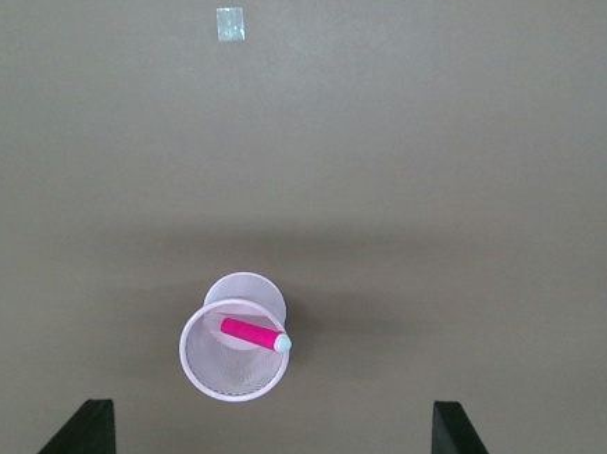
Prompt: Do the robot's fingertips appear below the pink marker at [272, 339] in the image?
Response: yes

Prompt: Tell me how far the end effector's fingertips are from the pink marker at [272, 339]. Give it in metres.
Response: 0.266 m

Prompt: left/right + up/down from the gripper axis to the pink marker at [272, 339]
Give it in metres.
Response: left by 0.019 m, then down by 0.066 m

